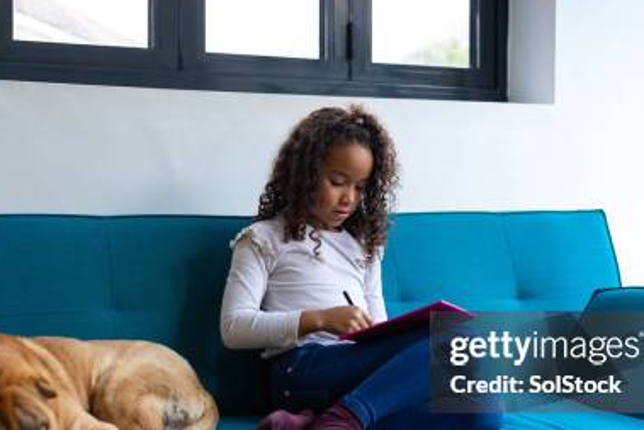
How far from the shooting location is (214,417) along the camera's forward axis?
2027mm

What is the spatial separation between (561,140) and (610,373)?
1017 mm

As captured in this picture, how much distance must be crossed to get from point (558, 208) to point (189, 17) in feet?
4.10

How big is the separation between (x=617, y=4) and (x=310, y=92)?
1059mm

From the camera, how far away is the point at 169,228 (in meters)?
2.27

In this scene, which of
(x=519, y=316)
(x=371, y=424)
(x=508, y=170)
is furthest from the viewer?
(x=508, y=170)

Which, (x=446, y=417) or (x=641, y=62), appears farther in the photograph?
(x=641, y=62)

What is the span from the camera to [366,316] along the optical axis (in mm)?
2110

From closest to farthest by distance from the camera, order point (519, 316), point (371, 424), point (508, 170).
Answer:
point (371, 424) → point (519, 316) → point (508, 170)

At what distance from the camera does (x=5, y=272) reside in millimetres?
2089

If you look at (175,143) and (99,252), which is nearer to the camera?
(99,252)

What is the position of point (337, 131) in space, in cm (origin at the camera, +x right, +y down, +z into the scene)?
(4, -19, 233)

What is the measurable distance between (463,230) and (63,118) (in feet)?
3.35

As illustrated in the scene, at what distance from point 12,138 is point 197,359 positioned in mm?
699

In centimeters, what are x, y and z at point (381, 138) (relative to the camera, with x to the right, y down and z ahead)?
(14, -18, 239)

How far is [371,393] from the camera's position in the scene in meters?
1.91

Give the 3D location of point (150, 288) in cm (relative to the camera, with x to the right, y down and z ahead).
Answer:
(-37, 16, 220)

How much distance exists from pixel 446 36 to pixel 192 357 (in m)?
1.49

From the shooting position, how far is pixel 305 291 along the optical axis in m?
2.23

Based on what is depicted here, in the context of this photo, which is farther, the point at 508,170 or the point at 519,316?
the point at 508,170

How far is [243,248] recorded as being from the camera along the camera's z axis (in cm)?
221

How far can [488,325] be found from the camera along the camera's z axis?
246 cm

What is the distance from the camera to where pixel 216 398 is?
2.21 metres
